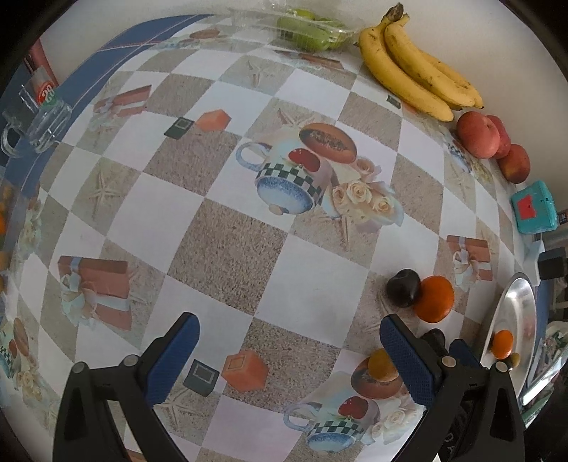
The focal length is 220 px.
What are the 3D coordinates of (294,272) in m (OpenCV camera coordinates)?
(0.005, 0.015, 0.146)

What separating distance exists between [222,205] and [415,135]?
8.67 inches

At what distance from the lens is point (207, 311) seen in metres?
0.132

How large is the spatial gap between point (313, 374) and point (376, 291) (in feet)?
0.250

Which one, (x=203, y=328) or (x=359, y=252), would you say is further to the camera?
(x=359, y=252)

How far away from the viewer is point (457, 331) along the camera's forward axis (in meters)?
0.158

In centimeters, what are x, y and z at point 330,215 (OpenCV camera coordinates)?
(3.2, -2.6, 15.8)

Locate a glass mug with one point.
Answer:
(39, 121)

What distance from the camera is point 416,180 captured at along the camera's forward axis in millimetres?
178

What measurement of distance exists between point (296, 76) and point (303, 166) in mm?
125

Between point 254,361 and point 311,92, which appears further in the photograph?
point 311,92

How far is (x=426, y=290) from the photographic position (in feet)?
0.443

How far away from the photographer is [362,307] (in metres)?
0.148

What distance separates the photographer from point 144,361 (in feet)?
0.201

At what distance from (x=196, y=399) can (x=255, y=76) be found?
295 mm

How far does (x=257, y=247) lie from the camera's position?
145 millimetres

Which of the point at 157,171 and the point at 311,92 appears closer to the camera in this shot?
the point at 157,171

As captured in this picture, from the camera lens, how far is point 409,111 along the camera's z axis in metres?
0.201
